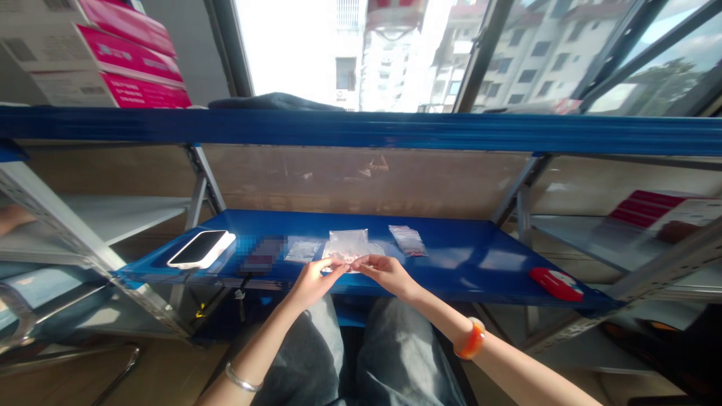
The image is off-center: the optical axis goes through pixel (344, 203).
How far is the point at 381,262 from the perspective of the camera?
0.32 meters

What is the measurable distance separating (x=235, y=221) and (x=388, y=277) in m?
0.79

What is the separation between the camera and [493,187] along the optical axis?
3.552ft

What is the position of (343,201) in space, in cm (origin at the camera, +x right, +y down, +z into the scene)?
(-0.6, -2.3, 138.1)

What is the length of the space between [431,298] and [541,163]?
0.71 meters

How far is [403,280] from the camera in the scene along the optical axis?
0.28 m

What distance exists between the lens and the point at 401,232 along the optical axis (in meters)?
0.58

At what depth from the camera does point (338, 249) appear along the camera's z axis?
1.705 feet

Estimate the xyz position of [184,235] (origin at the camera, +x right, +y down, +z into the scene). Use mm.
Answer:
(-527, 139, 592)

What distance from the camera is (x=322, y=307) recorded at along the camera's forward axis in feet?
1.38

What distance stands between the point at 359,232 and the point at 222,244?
0.41 metres

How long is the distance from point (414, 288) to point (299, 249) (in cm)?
33.1

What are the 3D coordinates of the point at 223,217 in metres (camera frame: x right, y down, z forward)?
(-0.522, 0.073, 0.772)

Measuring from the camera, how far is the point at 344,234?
0.32 meters

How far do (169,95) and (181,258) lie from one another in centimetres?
47.8

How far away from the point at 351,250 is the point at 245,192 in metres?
1.14

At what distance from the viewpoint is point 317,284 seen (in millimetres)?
280

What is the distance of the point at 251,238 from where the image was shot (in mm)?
548
